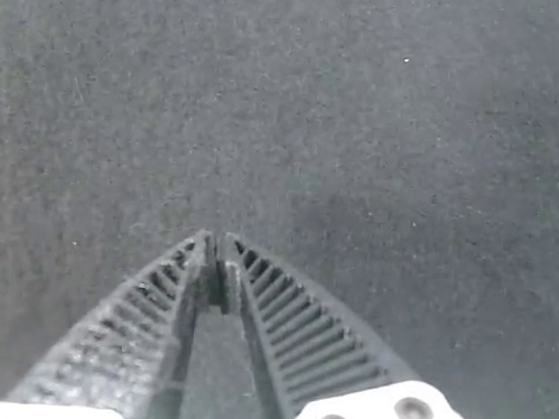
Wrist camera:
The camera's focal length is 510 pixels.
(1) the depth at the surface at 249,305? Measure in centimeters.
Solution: Roughly 10.7 cm
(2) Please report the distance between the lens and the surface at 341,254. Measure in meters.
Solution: Roughly 0.170 m
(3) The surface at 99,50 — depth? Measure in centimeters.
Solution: Roughly 18.4 cm
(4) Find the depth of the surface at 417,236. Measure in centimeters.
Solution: Roughly 17.2 cm
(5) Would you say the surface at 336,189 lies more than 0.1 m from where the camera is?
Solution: Yes
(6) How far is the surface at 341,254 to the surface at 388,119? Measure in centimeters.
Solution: Roughly 5.1 cm
